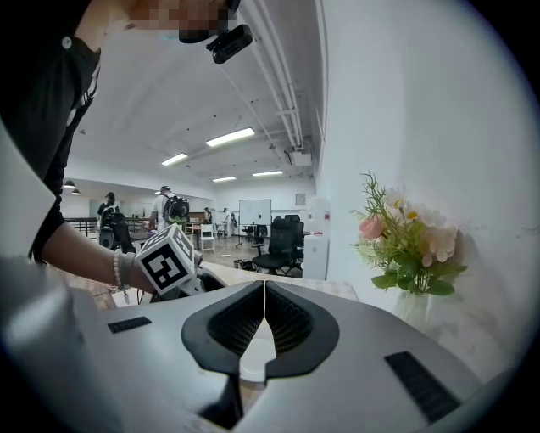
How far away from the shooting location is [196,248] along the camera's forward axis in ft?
13.082

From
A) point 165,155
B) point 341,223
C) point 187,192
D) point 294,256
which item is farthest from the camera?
point 187,192

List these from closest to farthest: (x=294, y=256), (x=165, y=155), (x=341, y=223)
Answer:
(x=341, y=223)
(x=294, y=256)
(x=165, y=155)

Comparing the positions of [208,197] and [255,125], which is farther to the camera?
[208,197]

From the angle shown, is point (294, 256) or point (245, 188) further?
point (245, 188)

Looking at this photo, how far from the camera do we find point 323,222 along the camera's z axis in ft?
4.974

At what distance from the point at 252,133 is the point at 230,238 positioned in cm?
399.4

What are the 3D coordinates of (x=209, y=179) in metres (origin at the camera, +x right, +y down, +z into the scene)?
(-2.678, -1.651, 5.269)

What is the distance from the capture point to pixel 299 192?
4.772 meters

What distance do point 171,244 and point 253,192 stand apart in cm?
502.5

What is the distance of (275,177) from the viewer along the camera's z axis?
4.880 metres

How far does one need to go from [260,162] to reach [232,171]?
4.114 feet

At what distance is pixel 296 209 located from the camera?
480.4cm

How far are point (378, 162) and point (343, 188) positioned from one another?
50.2 centimetres

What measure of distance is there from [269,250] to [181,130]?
4.052 metres

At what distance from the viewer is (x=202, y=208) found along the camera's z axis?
5151mm

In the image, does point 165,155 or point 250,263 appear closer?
point 250,263

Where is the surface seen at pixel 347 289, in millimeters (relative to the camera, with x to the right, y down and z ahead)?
(355, 332, 490)

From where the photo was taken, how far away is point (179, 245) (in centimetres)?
15.8

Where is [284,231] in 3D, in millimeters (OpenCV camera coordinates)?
(243, 251, 2136)

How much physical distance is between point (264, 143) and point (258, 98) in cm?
159.6

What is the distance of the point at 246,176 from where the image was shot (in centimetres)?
505.7

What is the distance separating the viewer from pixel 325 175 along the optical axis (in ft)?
6.147
